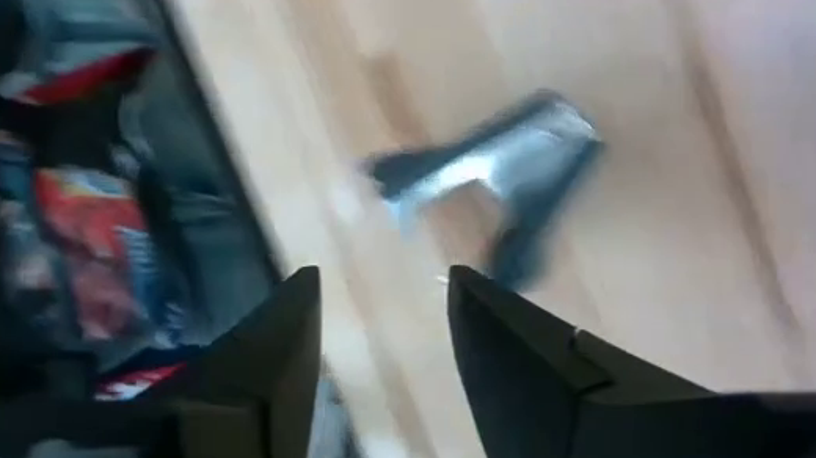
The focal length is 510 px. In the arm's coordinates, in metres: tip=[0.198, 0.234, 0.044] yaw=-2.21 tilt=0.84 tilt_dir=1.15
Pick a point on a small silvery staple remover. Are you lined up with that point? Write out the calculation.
Small silvery staple remover: at (491, 178)
Spot straight below the gripper: (512, 221)
Gap right in the picture: about -0.005 m
Gap up in the picture: about 0.012 m
Picture right, in the arm's axes = (cos(yaw), sin(yaw)) = (cos(-2.21), sin(-2.21)) = (-0.597, -0.803)
Picture up, in the arm's axes = (-sin(yaw), cos(yaw)) = (0.803, -0.597)
Move = gap right * picture right + gap up * picture up = -0.005 * (-0.597, -0.803) + 0.012 * (0.803, -0.597) = (0.013, -0.003) m
Target = tip + move = (0.198, 0.234) + (0.013, -0.003) = (0.211, 0.231) m
Length of the move = sqrt(0.013^2 + (-0.003)^2) = 0.013 m
Lined up (within 0.02 m)? 0.013 < 0.02, so yes
